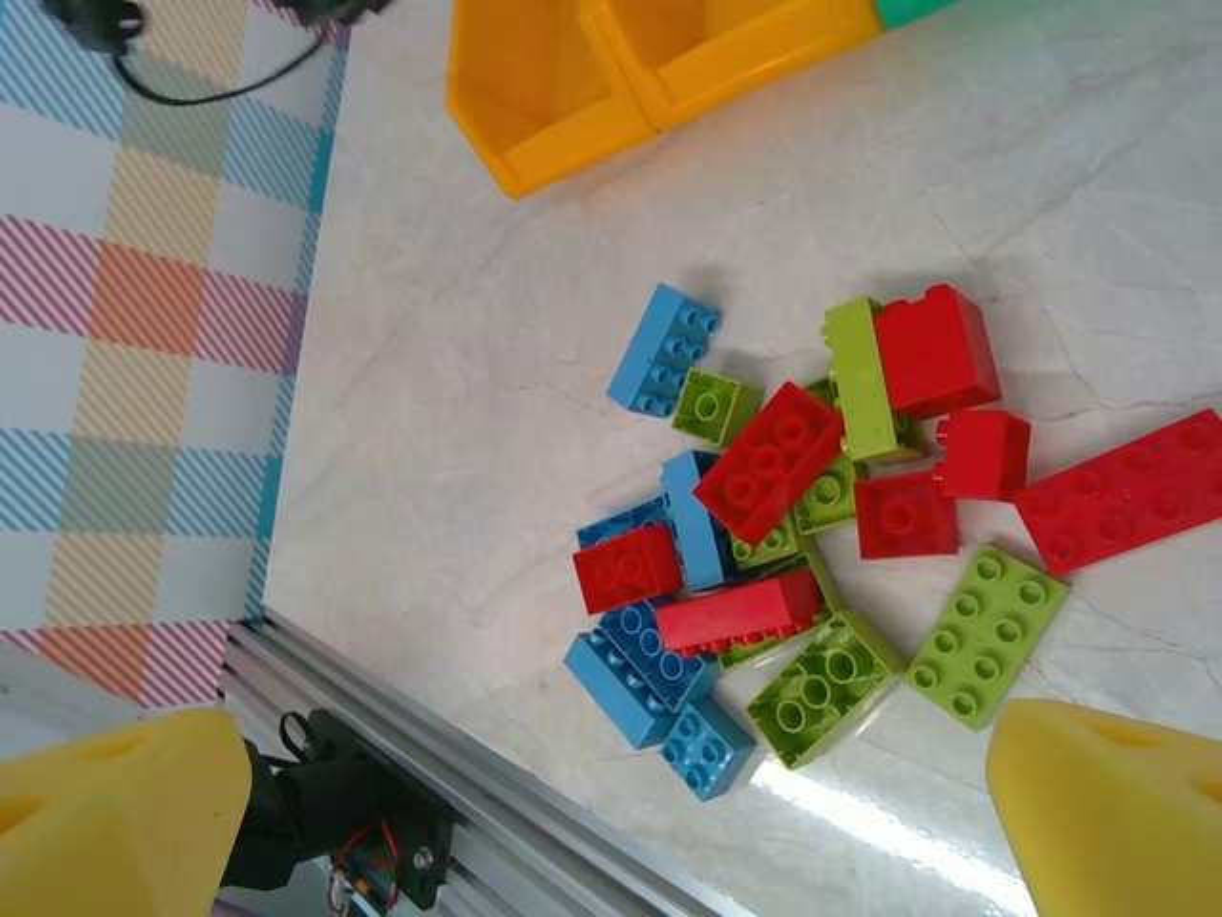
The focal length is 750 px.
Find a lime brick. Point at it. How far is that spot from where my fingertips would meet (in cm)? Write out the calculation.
Where the fingertips would meet: at (614, 744), depth ≈ 9.3 cm
Lime brick: at (1003, 602), depth ≈ 27.1 cm
Ahead = object depth − fingertip depth = 27.1 − 9.3 = 17.8 cm
Right of the fingertips ≈ 14.5 cm
Down from the fingertips ≈ 1.6 cm
Straight-line distance = √(ahead² + right² + down²) = √(17.8² + 14.5² + 1.6²) = 23.0 cm
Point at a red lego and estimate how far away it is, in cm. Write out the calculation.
Position in the image: (1152, 488)
Edge pixels: (1113, 449), (1153, 542)
Size in pixels = √((1153 − 1113)² + (542 − 449)²) = 101 px
Physical size ≈ 3.1 cm
Depth = focal length × physical size ÷ size in pixels = 750 × 3.1 ÷ 101 = 23.0 cm
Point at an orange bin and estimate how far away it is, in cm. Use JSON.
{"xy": [541, 106], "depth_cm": 49.2}
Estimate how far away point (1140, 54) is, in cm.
26.7
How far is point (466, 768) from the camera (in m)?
0.492
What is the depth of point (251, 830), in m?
0.462
